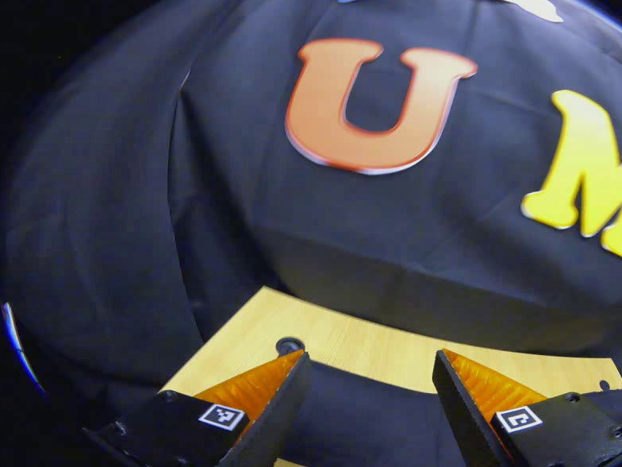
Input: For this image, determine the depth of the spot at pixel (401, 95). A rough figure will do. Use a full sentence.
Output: The z-distance from the camera to the spot at pixel (401, 95) is 13 inches.
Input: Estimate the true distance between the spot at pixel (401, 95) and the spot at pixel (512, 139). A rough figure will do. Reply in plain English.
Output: Straight-line distance, the spot at pixel (401, 95) to the spot at pixel (512, 139): 8 inches.
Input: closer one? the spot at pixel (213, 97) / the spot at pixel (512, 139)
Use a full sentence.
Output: Between the spot at pixel (213, 97) and the spot at pixel (512, 139), the one more in the foreground is the spot at pixel (512, 139).
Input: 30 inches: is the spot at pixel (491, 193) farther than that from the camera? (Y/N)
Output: N
